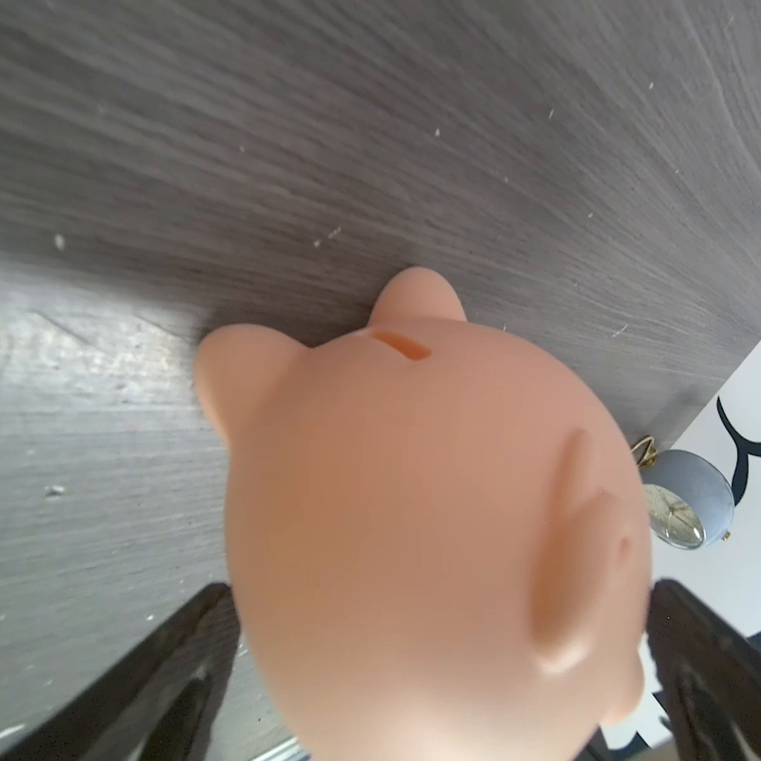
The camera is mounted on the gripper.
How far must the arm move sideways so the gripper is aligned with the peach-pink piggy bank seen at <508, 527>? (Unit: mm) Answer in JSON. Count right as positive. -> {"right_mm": 14}
